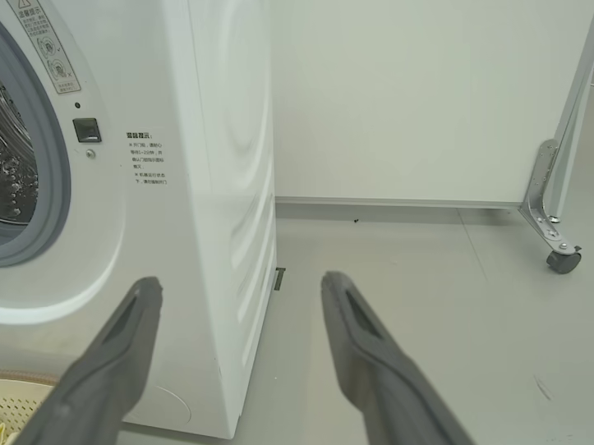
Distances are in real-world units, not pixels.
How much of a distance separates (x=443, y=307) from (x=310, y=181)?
0.415 m

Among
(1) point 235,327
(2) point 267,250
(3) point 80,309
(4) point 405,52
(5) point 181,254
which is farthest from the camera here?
(4) point 405,52

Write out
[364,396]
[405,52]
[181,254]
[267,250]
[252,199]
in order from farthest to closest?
[405,52] → [267,250] → [252,199] → [181,254] → [364,396]

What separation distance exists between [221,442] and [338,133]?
679 millimetres

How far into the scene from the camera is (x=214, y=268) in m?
0.415

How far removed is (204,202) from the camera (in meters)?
0.368

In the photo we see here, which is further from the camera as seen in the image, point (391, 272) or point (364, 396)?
point (391, 272)

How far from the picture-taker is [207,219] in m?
0.382

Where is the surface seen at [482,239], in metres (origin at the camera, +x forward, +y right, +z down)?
(1.034, 0.434, 0.041)

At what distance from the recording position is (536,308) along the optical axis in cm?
82.8

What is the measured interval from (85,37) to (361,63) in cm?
69.4

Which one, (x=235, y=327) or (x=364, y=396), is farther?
(x=235, y=327)

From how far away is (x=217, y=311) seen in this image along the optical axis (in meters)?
0.431

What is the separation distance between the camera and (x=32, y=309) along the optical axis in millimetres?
471

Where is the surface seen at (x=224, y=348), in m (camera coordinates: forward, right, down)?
(0.474, -0.086, 0.149)

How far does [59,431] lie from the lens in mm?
60

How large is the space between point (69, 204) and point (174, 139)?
6.05 inches

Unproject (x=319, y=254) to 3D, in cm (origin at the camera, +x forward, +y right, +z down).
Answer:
(98.1, 4.9, 7.7)

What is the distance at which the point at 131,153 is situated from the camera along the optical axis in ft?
1.065

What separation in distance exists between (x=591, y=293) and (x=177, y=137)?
2.899ft

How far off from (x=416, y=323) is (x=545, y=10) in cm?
64.1

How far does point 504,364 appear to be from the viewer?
709mm

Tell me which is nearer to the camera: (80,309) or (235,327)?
(80,309)
